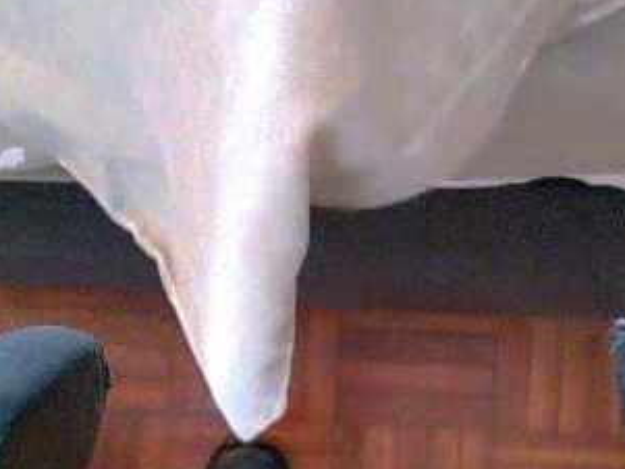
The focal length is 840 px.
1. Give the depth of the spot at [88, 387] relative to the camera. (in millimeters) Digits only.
94
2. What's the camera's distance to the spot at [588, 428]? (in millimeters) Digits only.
643
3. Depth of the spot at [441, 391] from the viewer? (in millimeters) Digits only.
651
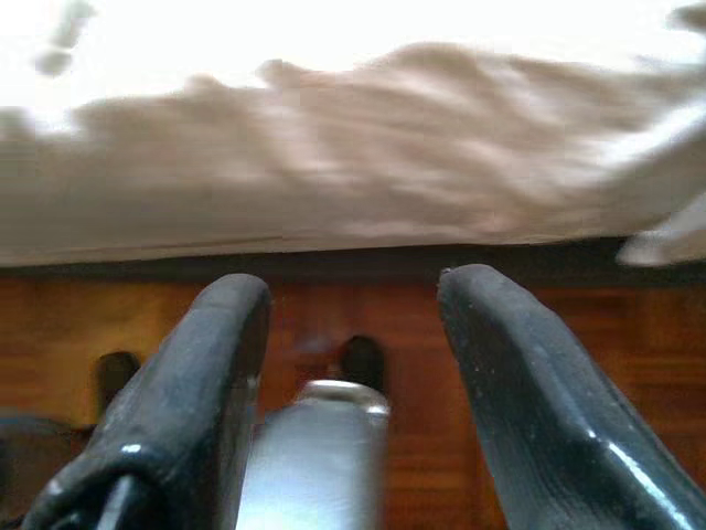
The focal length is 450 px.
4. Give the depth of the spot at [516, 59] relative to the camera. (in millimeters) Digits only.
238
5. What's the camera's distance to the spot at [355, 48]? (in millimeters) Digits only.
236
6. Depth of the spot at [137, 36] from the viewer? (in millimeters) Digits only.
240
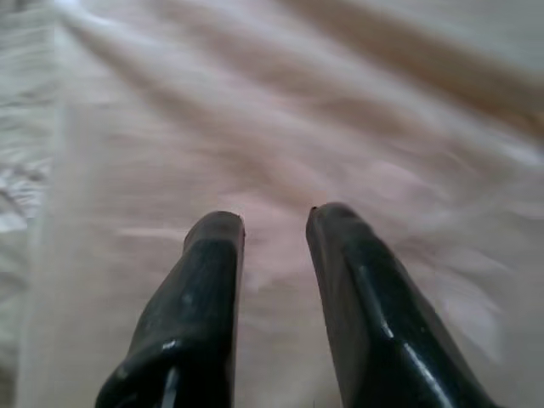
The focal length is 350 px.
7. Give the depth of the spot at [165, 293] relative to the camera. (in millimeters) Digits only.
61
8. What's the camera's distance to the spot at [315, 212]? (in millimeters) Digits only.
99
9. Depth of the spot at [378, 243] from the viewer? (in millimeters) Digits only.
71
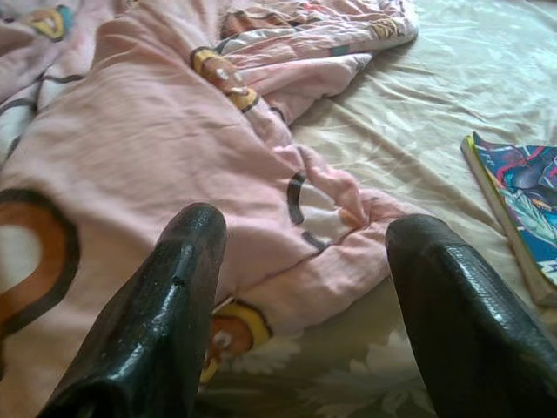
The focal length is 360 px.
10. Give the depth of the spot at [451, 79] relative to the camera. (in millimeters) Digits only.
521
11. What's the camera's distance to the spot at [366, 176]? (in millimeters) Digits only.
342
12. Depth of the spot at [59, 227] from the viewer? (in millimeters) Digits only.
209
